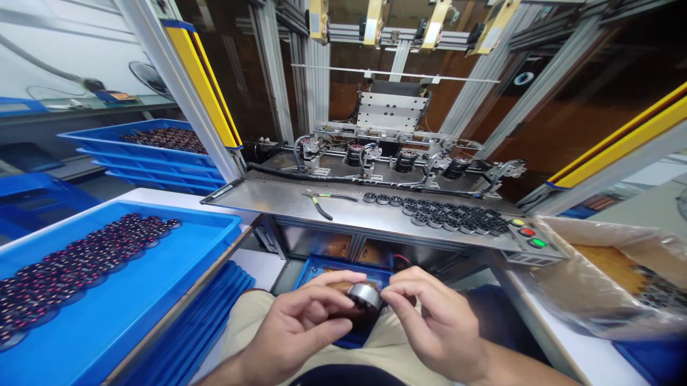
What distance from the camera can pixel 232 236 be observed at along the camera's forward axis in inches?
17.63

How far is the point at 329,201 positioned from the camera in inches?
17.95

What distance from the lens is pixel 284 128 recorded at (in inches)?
32.07

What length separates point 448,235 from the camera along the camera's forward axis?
39.1cm

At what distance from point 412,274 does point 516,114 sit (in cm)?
93.5

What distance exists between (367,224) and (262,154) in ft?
1.883

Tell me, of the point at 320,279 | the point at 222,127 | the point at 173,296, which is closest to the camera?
the point at 320,279

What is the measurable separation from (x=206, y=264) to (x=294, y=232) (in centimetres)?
60.9

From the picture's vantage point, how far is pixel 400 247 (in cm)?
108.8

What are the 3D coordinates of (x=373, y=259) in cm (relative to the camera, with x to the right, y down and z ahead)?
(19.8, 64.5, 124.3)

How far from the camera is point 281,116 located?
770mm

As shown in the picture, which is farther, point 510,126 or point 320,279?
point 510,126

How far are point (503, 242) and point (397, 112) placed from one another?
66.3 centimetres

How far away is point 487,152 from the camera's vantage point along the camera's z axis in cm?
76.9

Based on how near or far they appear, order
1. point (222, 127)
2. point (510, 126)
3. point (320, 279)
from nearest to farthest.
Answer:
1. point (320, 279)
2. point (222, 127)
3. point (510, 126)

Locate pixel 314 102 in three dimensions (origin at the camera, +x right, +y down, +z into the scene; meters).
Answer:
(-0.201, -0.765, 1.048)

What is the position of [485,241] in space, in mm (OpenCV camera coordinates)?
(334, 150, 400)

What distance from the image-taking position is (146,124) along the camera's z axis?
795mm

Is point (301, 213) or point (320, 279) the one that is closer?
point (320, 279)

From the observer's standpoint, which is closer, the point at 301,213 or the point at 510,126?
the point at 301,213

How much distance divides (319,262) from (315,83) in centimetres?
142.3

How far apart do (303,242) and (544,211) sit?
110.1 cm

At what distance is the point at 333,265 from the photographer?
3.420ft
